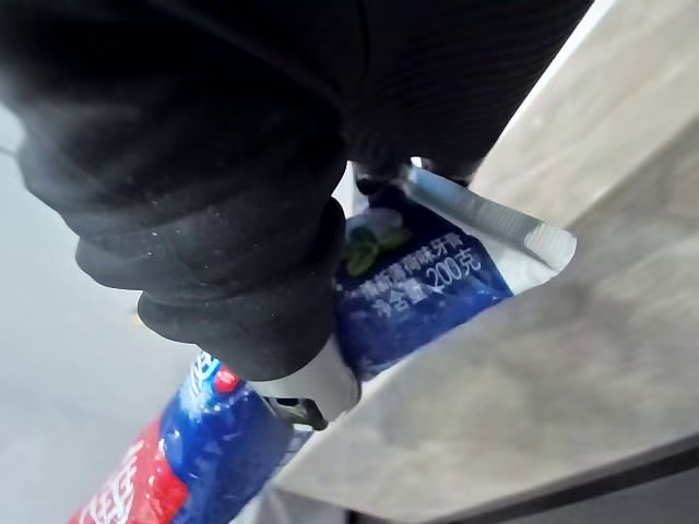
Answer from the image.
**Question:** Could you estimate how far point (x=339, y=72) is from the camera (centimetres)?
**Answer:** 5.3

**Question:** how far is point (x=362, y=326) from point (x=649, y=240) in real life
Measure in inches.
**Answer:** 4.6

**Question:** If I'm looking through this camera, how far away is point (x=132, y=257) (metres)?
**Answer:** 0.054

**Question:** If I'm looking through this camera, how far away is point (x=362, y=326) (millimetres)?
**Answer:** 94

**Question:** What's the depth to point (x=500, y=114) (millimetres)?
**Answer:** 74

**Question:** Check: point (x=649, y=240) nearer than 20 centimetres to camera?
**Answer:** Yes

